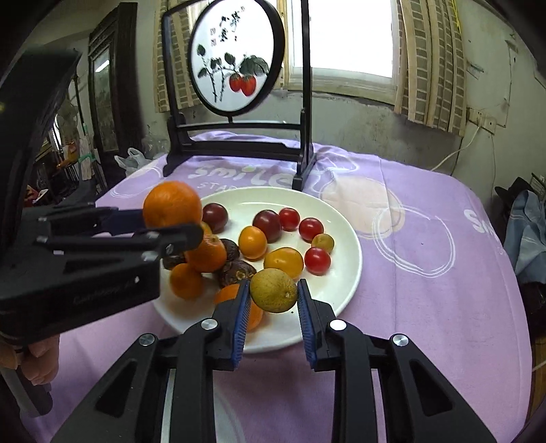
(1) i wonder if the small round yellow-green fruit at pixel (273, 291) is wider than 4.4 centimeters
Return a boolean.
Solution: false
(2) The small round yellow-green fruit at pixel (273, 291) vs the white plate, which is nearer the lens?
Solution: the small round yellow-green fruit
